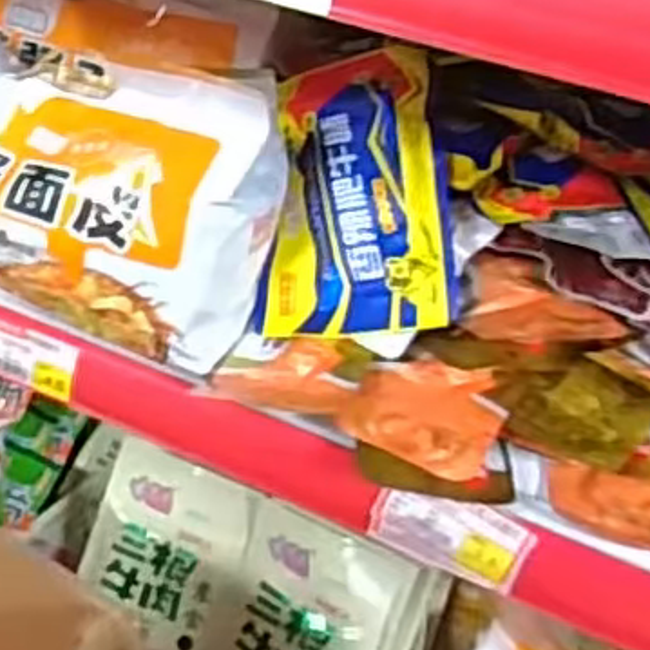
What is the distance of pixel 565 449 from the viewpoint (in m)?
0.56

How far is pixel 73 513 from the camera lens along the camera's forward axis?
34.90 inches

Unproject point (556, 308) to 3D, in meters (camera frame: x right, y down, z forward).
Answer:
(0.117, -0.011, 0.575)

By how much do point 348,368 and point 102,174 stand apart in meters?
0.16

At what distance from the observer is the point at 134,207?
0.53 meters

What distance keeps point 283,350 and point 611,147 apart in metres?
0.20

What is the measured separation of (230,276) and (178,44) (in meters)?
0.16

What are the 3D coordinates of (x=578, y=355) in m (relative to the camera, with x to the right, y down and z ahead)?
(0.129, 0.013, 0.586)

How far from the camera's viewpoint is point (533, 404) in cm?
56.7

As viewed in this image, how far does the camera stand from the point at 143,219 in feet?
1.74

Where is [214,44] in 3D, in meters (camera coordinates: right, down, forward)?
(-0.065, -0.166, 0.615)

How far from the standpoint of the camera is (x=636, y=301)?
1.968ft

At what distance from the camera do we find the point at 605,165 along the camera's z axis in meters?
0.57

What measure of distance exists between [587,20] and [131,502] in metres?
0.56

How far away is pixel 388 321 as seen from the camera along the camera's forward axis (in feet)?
1.89

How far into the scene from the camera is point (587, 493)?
581 mm

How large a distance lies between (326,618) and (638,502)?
0.29 meters

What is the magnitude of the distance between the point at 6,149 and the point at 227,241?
132 millimetres
